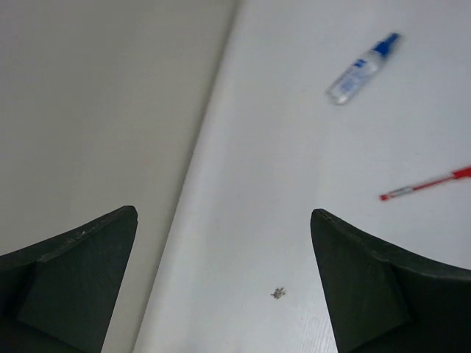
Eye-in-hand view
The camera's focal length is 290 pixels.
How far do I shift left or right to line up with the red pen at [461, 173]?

right: 277mm

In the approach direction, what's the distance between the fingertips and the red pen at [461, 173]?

142mm

